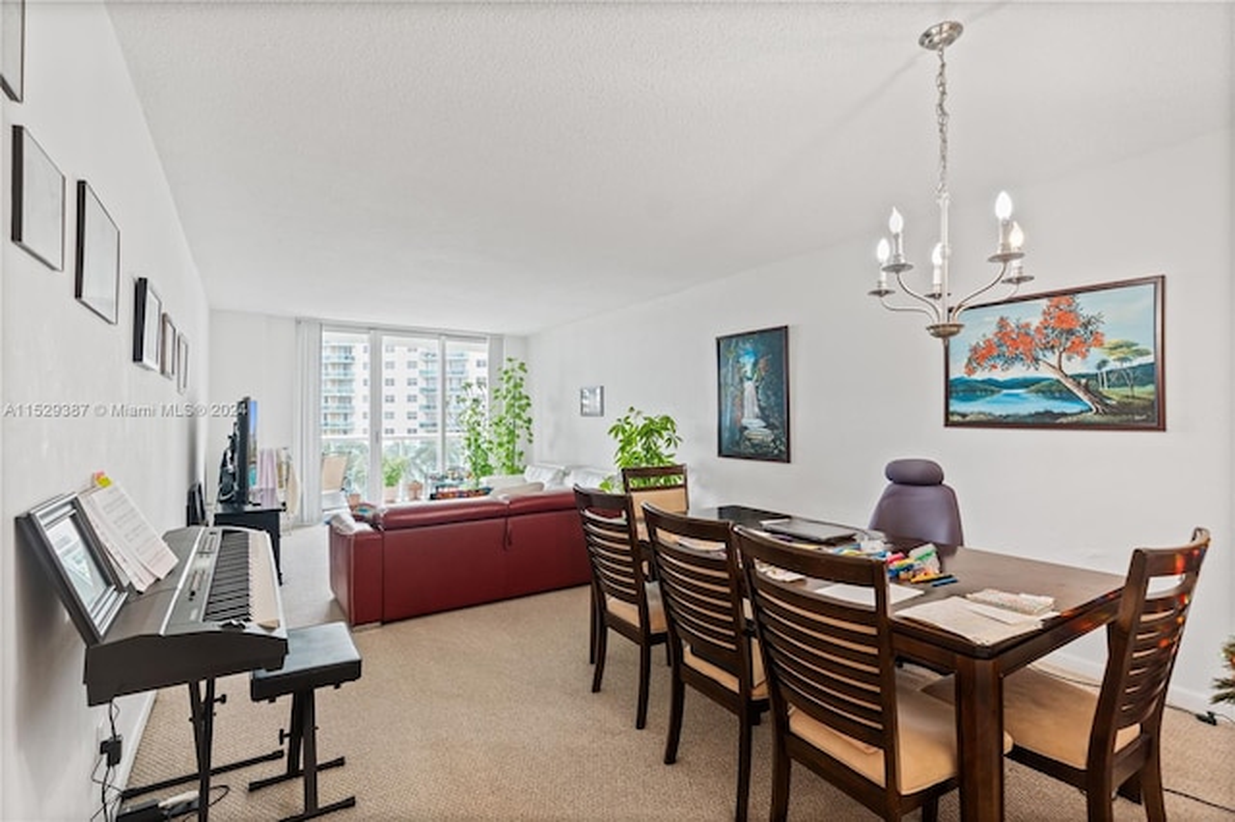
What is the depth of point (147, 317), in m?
2.287
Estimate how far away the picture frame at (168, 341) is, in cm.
299.2
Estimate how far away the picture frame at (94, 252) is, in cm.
165.3
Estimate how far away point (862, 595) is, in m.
1.808
